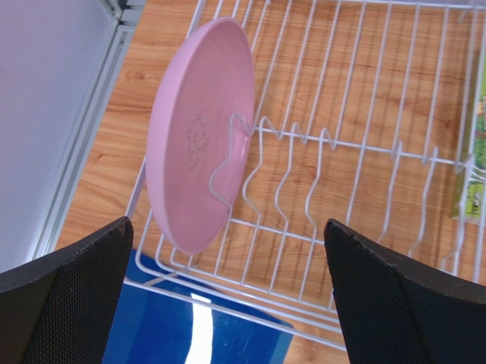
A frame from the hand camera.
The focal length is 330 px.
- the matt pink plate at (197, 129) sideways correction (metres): left 0.03
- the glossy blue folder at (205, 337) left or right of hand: left
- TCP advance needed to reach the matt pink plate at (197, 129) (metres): 0.14
